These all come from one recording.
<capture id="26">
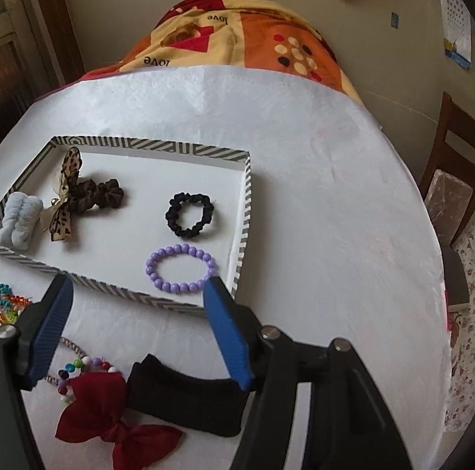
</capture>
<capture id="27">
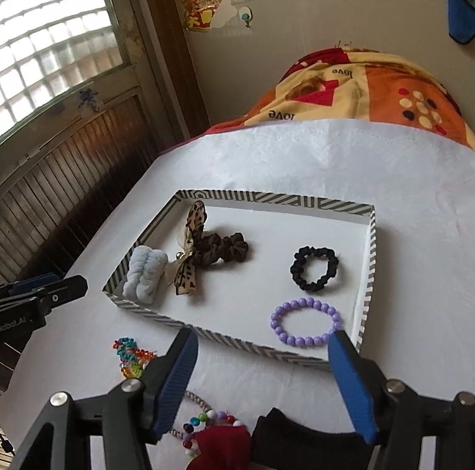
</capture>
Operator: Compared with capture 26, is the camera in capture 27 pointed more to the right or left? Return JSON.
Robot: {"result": "left"}
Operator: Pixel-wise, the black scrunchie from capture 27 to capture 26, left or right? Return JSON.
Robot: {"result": "left"}
